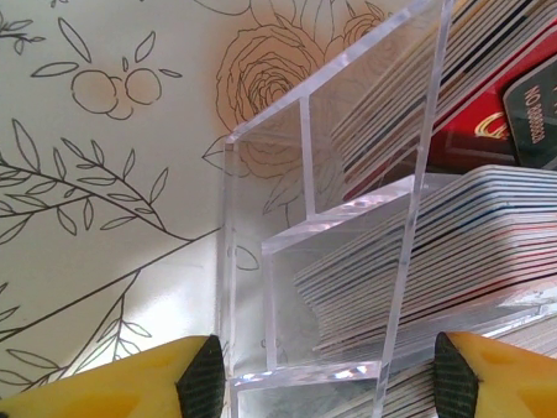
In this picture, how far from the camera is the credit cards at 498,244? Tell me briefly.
3.0 inches, roughly.

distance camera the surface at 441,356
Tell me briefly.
3.4 inches or so.

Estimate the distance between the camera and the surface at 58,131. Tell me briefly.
It's roughly 3.9 inches from the lens.

